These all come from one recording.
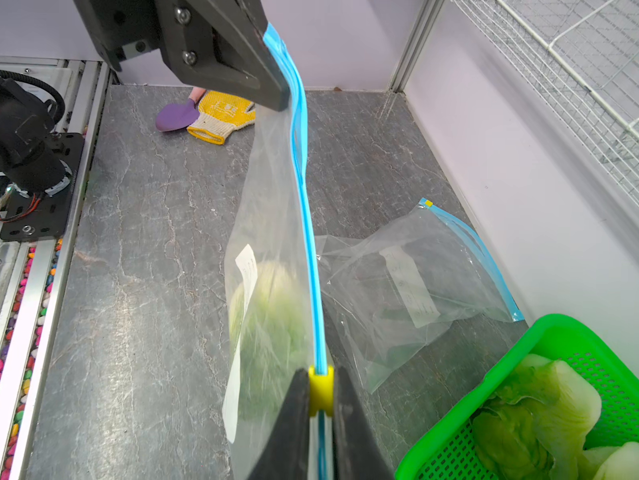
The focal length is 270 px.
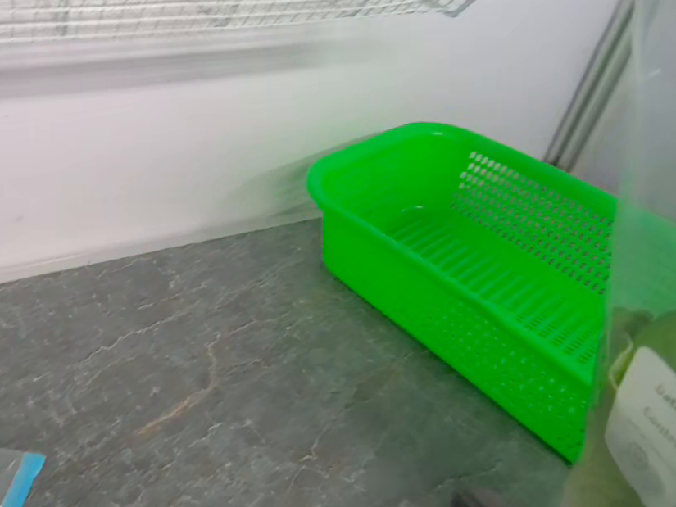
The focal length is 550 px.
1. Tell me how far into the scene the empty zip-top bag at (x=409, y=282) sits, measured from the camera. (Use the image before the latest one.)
0.472m
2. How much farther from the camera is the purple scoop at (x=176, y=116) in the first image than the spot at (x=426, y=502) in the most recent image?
0.082m
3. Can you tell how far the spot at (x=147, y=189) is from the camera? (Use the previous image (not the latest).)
0.456m
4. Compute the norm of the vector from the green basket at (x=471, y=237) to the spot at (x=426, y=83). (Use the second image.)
0.184m
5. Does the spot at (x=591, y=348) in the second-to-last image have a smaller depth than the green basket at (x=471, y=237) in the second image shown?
Yes
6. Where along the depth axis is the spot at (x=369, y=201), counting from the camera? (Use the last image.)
0.667m
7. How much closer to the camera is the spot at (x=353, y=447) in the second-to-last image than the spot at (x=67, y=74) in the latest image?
0.394m
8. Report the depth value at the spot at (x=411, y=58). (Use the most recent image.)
0.700m
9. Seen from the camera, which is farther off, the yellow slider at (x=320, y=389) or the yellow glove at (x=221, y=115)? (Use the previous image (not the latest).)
The yellow glove
